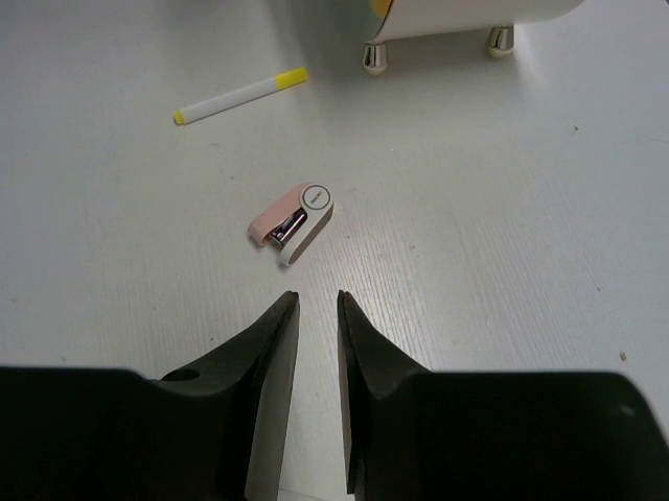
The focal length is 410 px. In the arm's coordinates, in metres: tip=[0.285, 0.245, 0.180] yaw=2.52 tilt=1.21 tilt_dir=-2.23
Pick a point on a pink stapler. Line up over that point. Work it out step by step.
Pink stapler: pixel (291, 223)
Going straight down, the gripper lands at: (306, 348)
Gap right in the picture ≈ -0.014 m
Gap up in the picture ≈ 0.091 m
Picture right, in the arm's axes = (cos(yaw), sin(yaw)) = (cos(2.52), sin(2.52)) = (-0.813, 0.582)
Picture up, in the arm's axes = (-sin(yaw), cos(yaw)) = (-0.582, -0.813)
Move = gap right × picture right + gap up × picture up = -0.014 × (-0.813, 0.582) + 0.091 × (-0.582, -0.813) = (-0.042, -0.082) m
New position = tip + move = (0.285, 0.245) + (-0.042, -0.082) = (0.243, 0.163) m
Length of the move = √((-0.042)² + (-0.082)²) = 0.092 m
Lined up before the move (within 0.02 m)? 0.092 ≥ 0.02, so no
